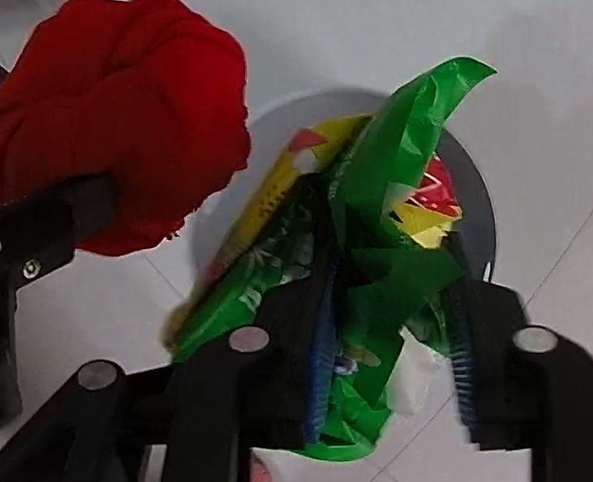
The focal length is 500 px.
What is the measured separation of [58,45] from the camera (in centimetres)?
12.9

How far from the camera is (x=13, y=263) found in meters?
0.095

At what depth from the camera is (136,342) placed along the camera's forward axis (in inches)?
25.99

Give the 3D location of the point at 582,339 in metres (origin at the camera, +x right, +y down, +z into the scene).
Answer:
(0.342, 0.140, 0.540)

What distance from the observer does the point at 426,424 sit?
1.877 ft

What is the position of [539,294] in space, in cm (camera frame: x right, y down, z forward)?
(28.8, 7.6, 55.6)

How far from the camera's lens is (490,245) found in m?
0.320

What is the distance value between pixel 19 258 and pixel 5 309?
14 millimetres

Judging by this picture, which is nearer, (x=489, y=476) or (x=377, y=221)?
(x=377, y=221)

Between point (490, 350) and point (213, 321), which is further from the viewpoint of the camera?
point (213, 321)

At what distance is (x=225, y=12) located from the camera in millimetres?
672

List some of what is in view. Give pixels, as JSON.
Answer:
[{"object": "round grey bin", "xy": [483, 200]}]

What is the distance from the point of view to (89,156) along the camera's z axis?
12.2 cm

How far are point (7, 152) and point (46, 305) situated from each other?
0.652 meters

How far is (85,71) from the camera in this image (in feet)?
0.410

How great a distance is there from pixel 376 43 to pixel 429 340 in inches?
23.18

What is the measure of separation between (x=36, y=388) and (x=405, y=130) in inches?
30.44

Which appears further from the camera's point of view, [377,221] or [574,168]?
[574,168]
